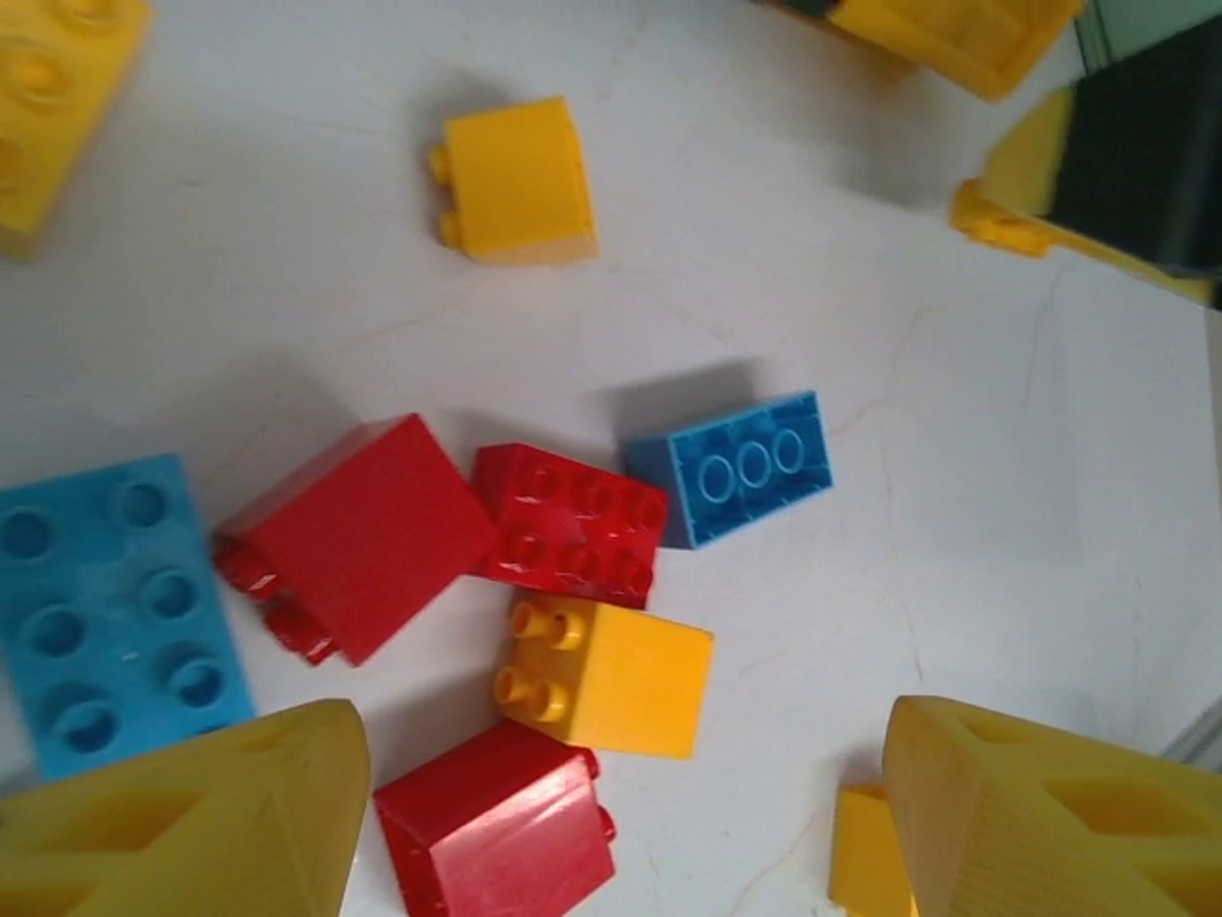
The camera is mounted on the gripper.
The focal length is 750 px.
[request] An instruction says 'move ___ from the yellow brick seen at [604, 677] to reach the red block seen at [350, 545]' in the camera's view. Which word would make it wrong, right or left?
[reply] Right
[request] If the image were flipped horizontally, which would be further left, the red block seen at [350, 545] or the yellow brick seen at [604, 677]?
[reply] The yellow brick
